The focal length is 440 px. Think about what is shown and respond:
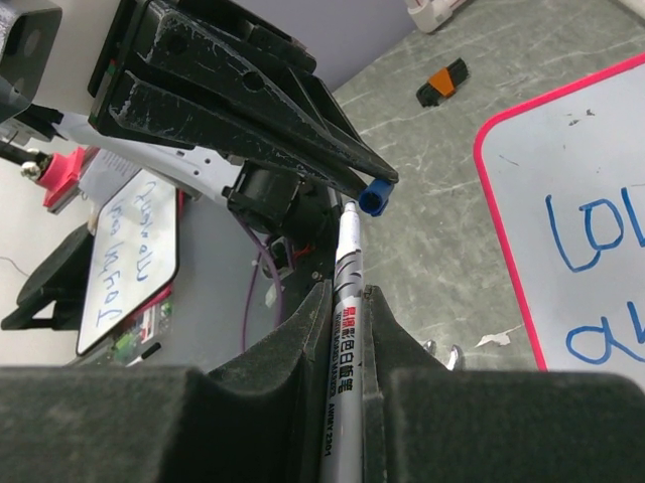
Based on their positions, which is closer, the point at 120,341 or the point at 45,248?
the point at 120,341

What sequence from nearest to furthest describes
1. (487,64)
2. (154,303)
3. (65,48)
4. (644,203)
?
(65,48) → (644,203) → (487,64) → (154,303)

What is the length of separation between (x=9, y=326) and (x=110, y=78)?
4.019 ft

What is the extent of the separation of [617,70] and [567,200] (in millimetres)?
81

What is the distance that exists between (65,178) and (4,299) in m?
1.517

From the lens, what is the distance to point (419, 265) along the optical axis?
0.493m

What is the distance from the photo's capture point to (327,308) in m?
0.120

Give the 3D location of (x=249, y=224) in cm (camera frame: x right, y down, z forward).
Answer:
(-9.0, -2.1, 56.1)

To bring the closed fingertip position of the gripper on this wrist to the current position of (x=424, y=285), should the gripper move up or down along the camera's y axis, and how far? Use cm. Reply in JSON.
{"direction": "down", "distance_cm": 3.1}

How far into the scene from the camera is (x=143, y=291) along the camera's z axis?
32.30 inches

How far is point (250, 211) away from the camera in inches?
20.44

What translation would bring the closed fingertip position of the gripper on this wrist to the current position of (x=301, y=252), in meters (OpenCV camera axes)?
(-0.037, -0.003, 0.464)

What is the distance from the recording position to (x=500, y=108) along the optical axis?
1.670 ft

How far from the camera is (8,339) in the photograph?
2343mm

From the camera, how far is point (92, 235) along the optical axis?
3.669 ft

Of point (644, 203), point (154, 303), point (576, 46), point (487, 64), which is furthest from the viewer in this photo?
point (154, 303)

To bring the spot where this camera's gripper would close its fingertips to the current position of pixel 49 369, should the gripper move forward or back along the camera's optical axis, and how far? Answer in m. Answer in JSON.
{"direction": "back", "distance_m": 0.113}

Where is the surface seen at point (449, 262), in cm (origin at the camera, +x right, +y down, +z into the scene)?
(14.0, 2.3, 46.9)

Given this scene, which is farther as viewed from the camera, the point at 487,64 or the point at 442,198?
the point at 487,64

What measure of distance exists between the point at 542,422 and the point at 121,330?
90.1cm

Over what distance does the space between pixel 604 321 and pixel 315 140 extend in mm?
217

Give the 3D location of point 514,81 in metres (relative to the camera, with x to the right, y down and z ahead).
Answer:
(0.235, -0.197, 0.511)

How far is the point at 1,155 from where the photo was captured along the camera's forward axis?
126.5cm

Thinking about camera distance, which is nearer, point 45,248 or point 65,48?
point 65,48

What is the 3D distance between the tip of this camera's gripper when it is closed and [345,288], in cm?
1.0

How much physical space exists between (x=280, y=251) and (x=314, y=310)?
1.692ft

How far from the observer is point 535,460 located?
2.9 centimetres
